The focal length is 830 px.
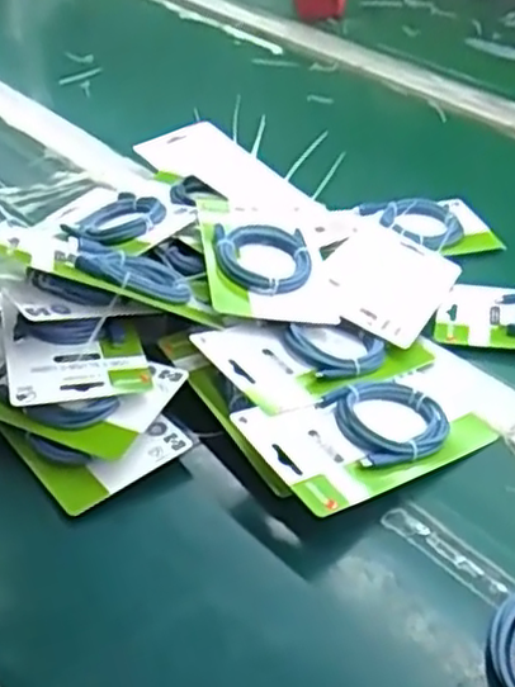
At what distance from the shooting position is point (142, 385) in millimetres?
607

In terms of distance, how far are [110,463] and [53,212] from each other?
394mm

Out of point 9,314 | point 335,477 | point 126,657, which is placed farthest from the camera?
point 9,314

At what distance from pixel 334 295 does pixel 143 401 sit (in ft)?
0.617

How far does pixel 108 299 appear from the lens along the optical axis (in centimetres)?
63.2

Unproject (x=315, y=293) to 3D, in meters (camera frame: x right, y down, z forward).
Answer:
(0.046, -0.038, 0.680)

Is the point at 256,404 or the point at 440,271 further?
the point at 440,271

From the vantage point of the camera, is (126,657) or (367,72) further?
(367,72)

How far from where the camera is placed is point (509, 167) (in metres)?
1.040

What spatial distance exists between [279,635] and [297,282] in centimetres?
30.3

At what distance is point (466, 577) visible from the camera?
0.508 meters

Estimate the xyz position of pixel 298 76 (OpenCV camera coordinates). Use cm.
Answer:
(5.5, -35.8, 120.6)

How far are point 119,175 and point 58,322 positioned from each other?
17.74 inches

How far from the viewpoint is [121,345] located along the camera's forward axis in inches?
25.08

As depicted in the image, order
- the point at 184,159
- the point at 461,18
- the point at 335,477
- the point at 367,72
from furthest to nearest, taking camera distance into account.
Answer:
the point at 461,18, the point at 367,72, the point at 184,159, the point at 335,477

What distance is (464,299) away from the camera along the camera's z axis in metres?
0.762

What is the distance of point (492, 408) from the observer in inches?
25.29

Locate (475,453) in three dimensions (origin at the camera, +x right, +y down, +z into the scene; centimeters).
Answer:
(15.6, 7.9, 59.6)

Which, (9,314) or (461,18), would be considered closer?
(9,314)

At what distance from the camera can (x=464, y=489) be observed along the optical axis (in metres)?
0.575

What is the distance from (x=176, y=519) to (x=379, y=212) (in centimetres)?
42.3

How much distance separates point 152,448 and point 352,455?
13.9cm

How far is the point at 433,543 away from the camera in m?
0.530
